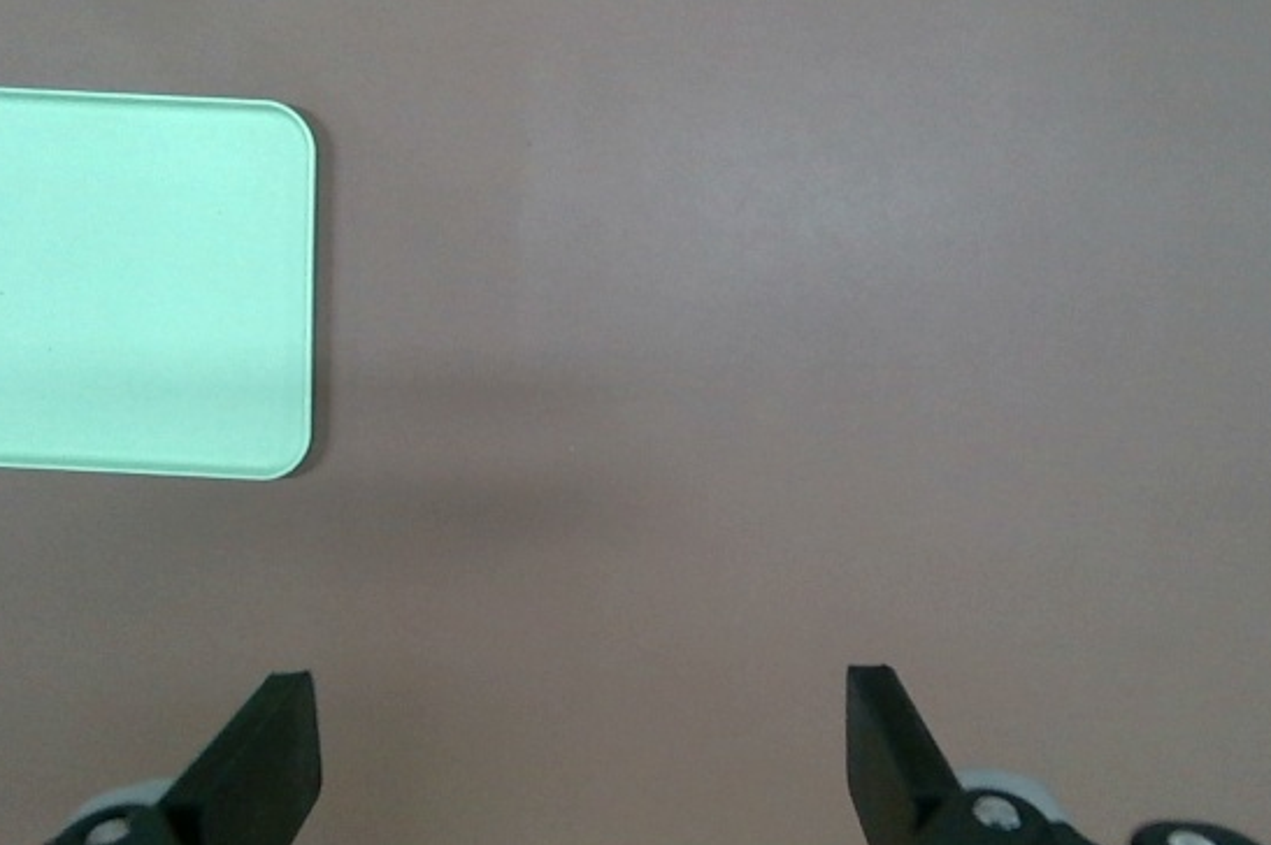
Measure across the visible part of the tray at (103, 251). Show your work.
Actual span ≈ 26.5 cm
Opposite edges: (92, 468), (109, 95)
Apparent span = √((109 - 92)² + (468 - 95)²) = 373 px
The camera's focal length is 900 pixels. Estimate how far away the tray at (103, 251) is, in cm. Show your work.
Distance = focal length × actual span / apparent span = 900 × 26.5 / 373 = 63.9 cm
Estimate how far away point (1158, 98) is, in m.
0.62
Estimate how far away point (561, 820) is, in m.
0.67
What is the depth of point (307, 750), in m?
0.15
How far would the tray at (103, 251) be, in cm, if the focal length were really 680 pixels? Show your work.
Distance = focal length × actual span / apparent span = 680 × 26.5 / 373 = 48.3 cm
